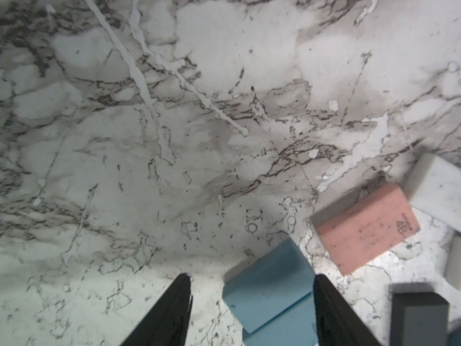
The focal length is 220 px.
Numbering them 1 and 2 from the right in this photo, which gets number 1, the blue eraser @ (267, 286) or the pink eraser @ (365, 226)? The pink eraser.
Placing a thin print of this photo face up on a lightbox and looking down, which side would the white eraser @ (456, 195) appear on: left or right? Right.
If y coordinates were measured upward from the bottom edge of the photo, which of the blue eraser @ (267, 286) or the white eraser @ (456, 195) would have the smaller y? The blue eraser.
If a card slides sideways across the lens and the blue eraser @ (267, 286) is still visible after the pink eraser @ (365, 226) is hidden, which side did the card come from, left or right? Right.
